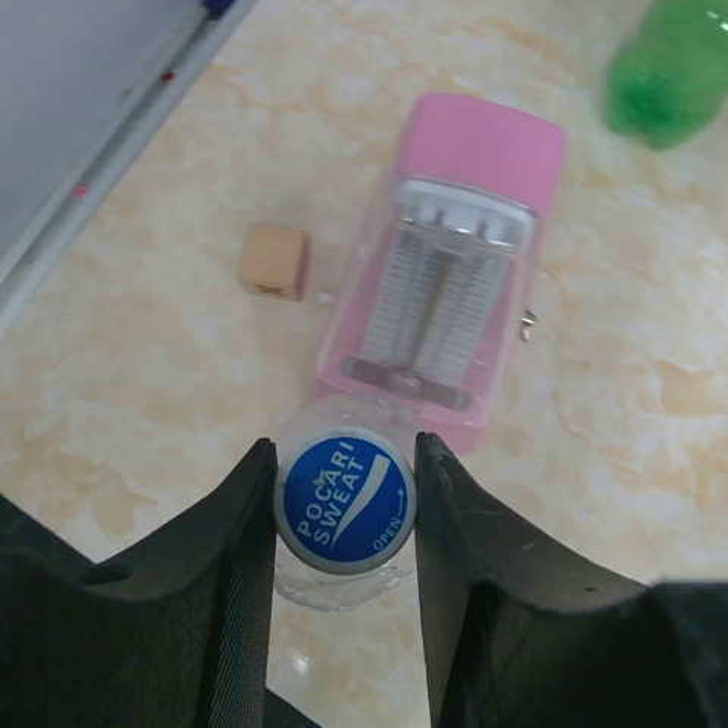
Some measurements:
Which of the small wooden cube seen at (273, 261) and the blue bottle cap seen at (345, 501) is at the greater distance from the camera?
small wooden cube
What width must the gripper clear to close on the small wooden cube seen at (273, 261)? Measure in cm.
3.3
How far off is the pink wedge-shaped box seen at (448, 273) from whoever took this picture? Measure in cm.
17.4
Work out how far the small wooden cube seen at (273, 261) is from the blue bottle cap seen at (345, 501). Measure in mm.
217
